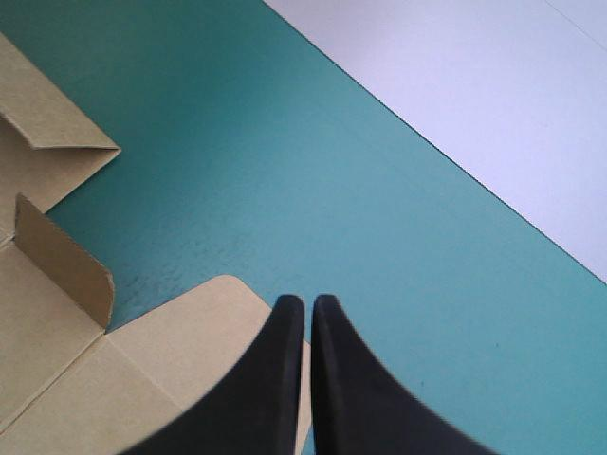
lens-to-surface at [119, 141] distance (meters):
0.400
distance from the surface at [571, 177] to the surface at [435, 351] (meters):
0.263
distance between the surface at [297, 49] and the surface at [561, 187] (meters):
0.326
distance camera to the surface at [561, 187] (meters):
0.522
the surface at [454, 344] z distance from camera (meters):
0.432
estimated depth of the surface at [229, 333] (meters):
0.376
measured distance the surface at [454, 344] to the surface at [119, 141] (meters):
0.348
